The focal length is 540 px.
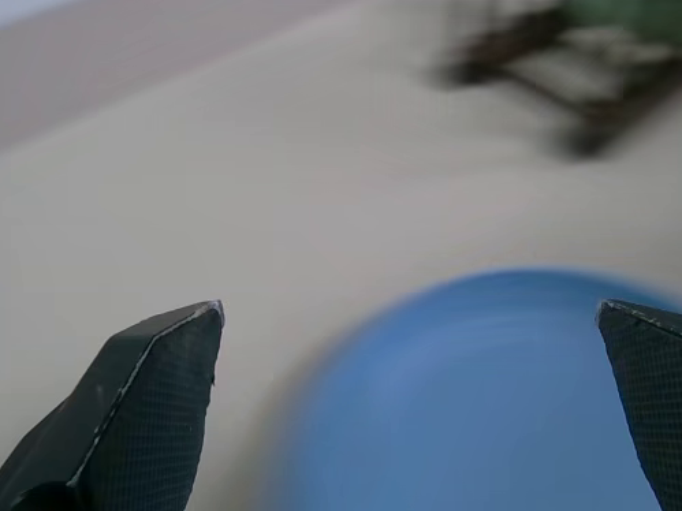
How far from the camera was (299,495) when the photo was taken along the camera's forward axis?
17.7 cm

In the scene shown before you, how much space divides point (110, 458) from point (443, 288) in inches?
7.18

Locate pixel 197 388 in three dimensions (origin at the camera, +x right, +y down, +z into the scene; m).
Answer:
(-0.023, 0.022, 0.087)

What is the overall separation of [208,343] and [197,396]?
10 mm

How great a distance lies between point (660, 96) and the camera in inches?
12.51

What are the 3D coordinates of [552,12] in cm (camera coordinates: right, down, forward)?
(15.5, -17.8, 39.4)

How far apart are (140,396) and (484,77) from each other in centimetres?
35.6

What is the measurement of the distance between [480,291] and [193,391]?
16.7cm

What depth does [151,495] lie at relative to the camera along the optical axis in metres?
0.07

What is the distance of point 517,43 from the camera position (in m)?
0.38

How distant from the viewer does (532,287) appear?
9.05 inches

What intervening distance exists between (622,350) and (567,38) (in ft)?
1.24

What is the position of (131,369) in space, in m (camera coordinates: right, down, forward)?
(-0.026, 0.014, 0.068)

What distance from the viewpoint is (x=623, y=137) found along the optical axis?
12.65 inches

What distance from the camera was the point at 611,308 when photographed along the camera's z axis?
0.10m

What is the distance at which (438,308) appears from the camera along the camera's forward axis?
0.23 metres

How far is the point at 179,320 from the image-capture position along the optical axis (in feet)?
0.28
